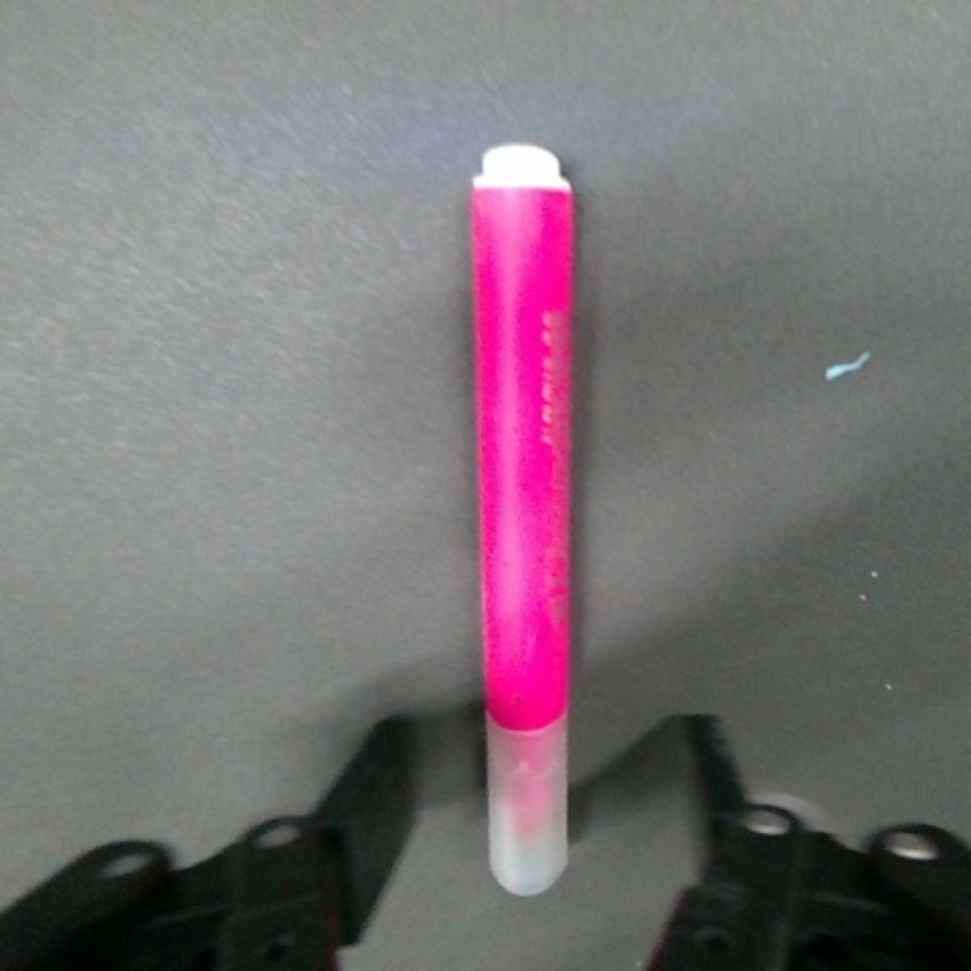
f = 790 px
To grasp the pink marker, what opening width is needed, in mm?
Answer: About 14 mm
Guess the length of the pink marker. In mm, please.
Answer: About 138 mm
